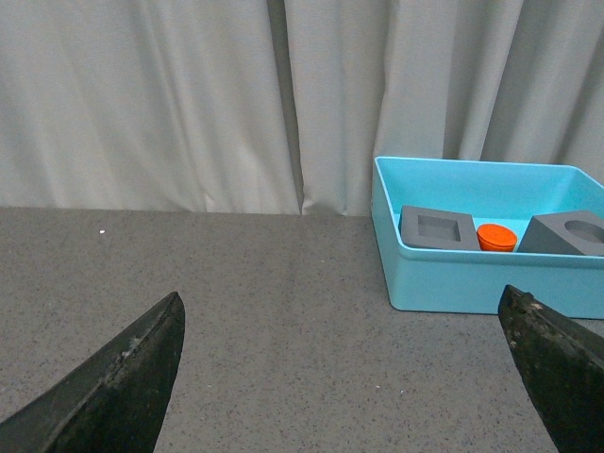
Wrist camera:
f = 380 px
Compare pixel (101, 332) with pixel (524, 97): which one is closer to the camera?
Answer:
Pixel (101, 332), I think.
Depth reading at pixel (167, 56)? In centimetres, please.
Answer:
That's 50.1 cm.
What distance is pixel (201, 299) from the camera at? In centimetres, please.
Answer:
Around 46.8 cm.
